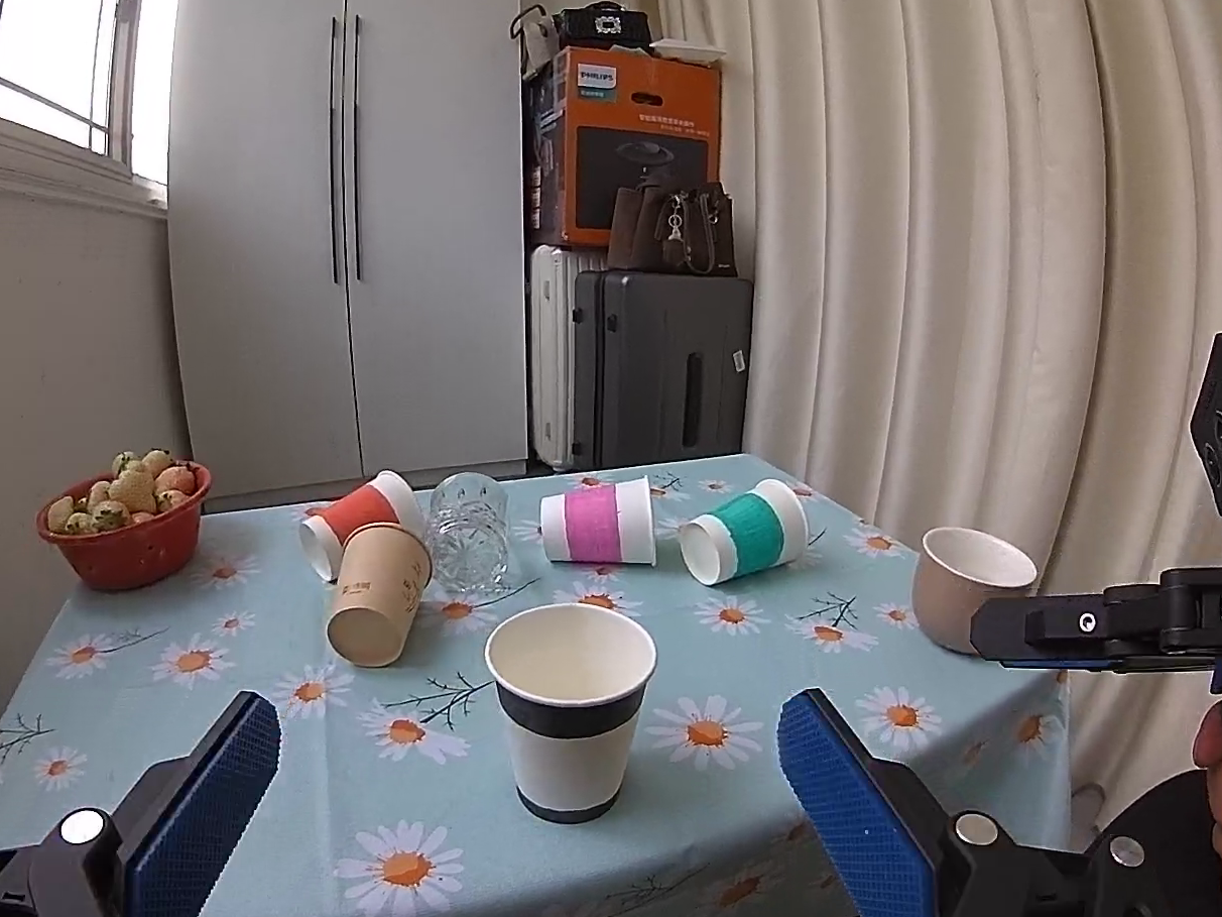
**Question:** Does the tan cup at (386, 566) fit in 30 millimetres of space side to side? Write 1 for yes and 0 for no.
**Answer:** 0

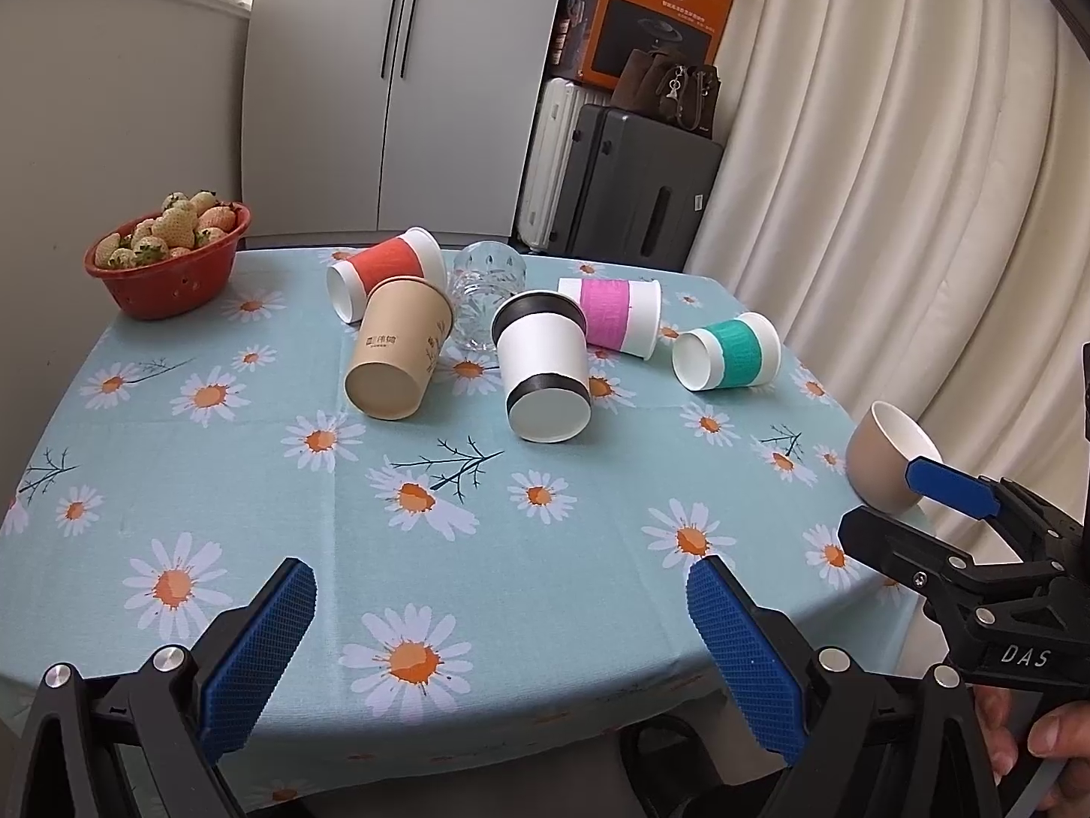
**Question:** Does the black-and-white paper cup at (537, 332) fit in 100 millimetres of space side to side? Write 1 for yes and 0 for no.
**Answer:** 1

